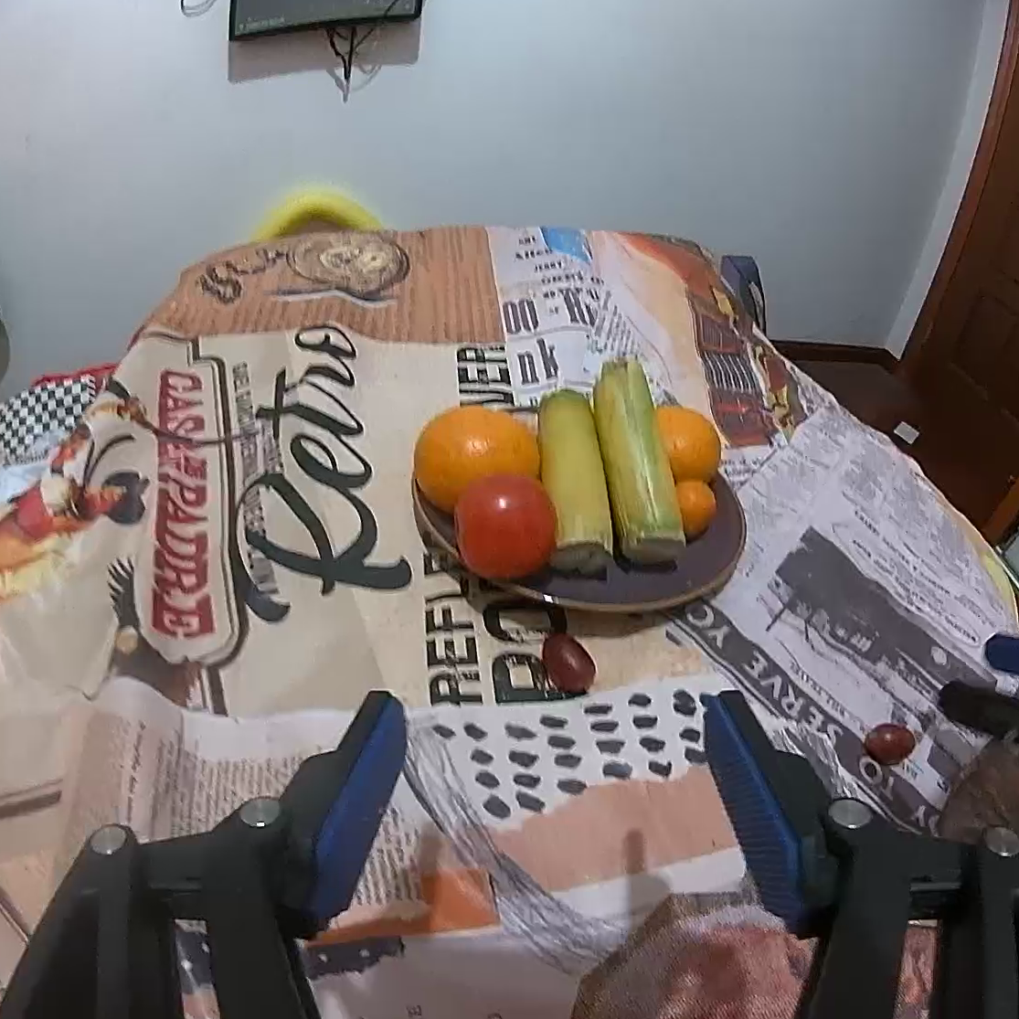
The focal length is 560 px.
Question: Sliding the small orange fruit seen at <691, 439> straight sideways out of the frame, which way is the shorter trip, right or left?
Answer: Right.

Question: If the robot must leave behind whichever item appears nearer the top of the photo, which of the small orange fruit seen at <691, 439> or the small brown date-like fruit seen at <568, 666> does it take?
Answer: The small brown date-like fruit.

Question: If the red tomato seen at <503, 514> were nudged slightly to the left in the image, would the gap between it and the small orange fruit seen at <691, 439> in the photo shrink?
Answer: No.

